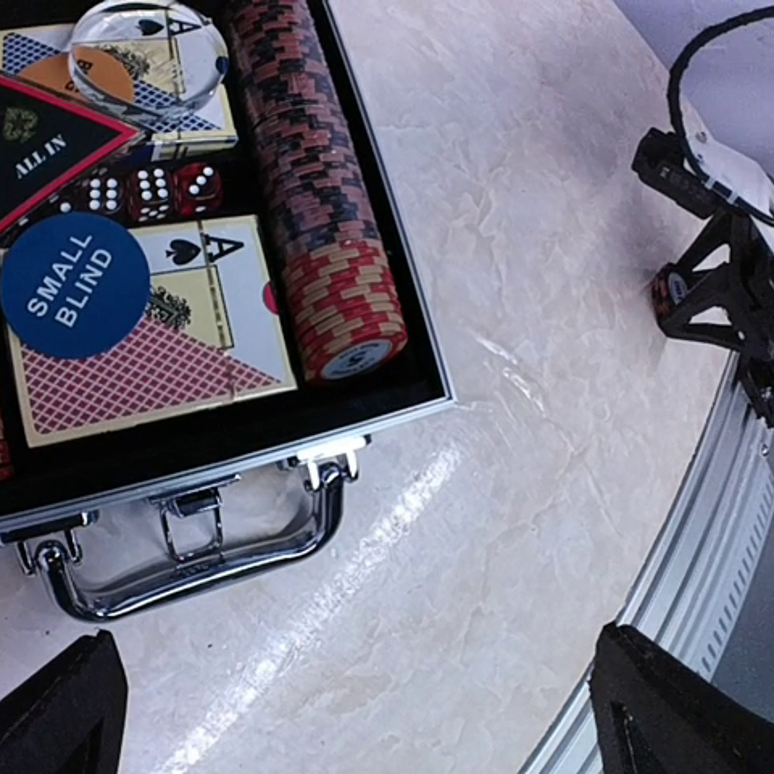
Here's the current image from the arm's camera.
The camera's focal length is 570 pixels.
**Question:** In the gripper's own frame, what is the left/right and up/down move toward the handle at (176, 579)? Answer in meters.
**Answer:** The sideways and vertical offset from the gripper's axis to the handle at (176, 579) is 0.059 m to the left and 0.049 m down.

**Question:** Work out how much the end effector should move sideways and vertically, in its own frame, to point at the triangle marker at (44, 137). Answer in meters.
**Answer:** Move the gripper 0.098 m to the left and 0.092 m up.

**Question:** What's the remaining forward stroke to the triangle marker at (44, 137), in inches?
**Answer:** It's 4.3 in.

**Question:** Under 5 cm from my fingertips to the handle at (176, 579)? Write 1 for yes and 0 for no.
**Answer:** 0

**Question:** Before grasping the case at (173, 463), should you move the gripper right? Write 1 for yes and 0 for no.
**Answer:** 0

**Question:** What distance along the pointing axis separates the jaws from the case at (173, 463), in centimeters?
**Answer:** 7.6 cm ahead.

